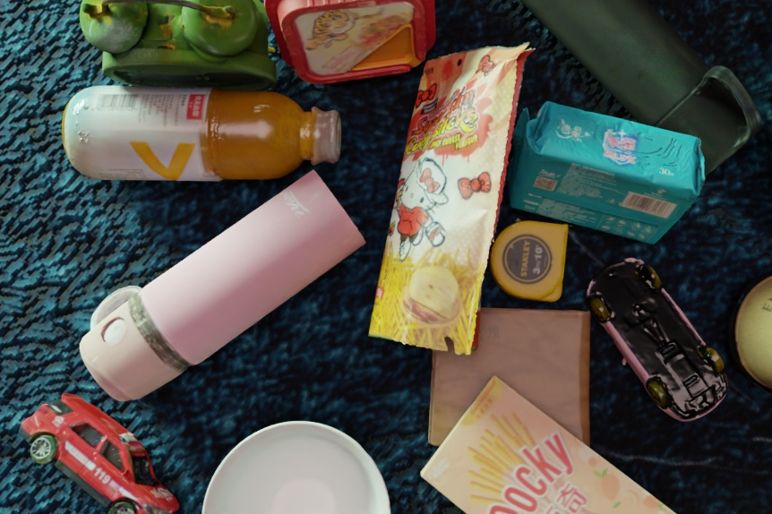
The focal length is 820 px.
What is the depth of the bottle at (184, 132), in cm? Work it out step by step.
Edges: (61, 132), (340, 132)
Physical size across the view ≈ 20.2 cm
Size in the image = 340 − 61 = 279 px
Depth = focal length × physical size / size in the image = 820 × 20.2 / 279 = 59.4 cm
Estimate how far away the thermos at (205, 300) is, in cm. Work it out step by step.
Edges: (88, 370), (345, 210)
Physical size across the view ≈ 21.3 cm
Size in the image = √((345 − 88)² + (370 − 210)²) = 303 px
Depth = focal length × physical size / size in the image = 820 × 21.3 / 303 = 57.6 cm
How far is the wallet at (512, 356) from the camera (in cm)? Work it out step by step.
Edges: (430, 377), (590, 377)
Physical size across the view ≈ 11.4 cm
Size in the image = 590 − 430 = 160 px
Depth = focal length × physical size / size in the image = 820 × 11.4 / 160 = 58.4 cm
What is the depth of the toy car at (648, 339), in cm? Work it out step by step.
Edges: (603, 270), (712, 411)
Physical size across the view ≈ 12.8 cm
Size in the image = √((712 − 603)² + (411 − 270)²) = 178 px
Depth = focal length × physical size / size in the image = 820 × 12.8 / 178 = 59.0 cm
